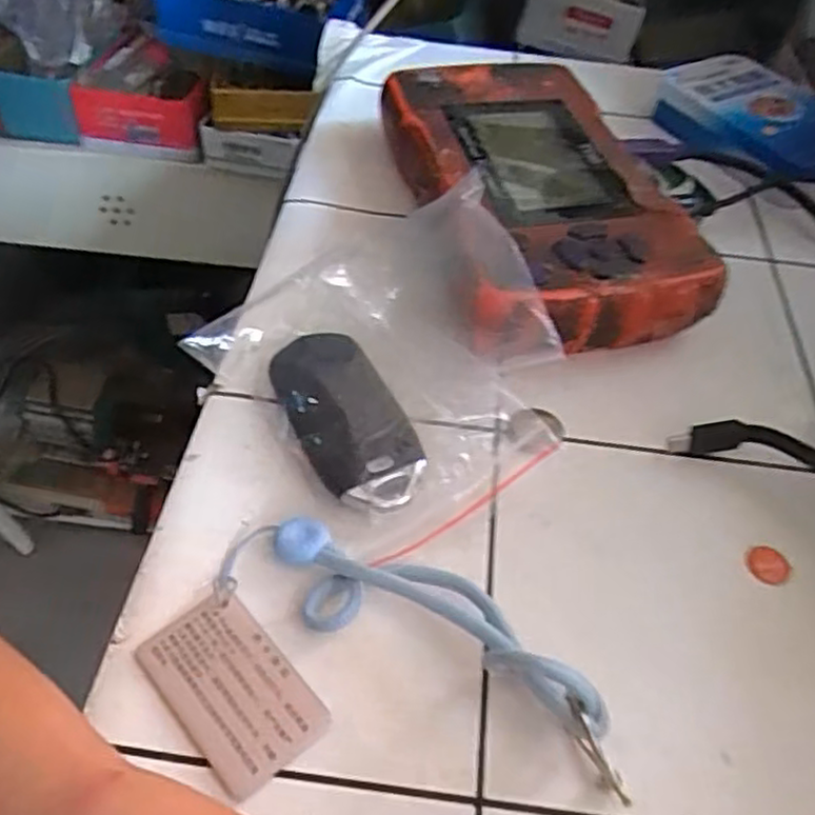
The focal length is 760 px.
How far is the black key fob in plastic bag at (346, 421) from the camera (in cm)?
24.6
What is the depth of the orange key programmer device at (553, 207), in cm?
32.1
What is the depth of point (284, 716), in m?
0.18
